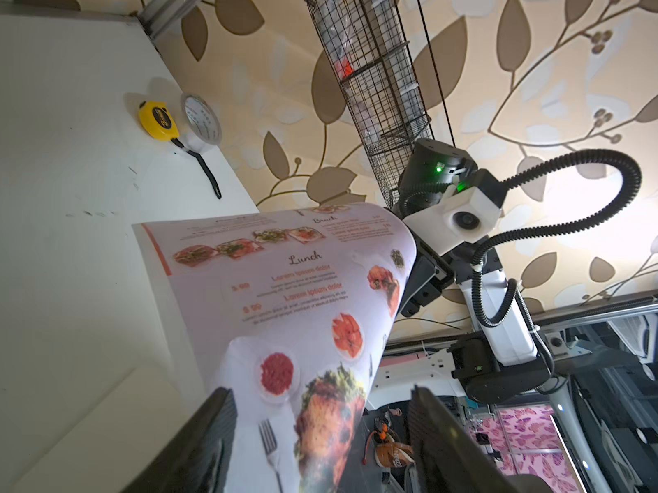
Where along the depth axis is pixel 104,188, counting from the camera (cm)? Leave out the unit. 37.0
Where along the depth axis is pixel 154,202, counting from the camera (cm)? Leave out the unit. 43.3
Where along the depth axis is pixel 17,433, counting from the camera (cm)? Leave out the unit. 24.1
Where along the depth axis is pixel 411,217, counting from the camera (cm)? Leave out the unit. 28.6
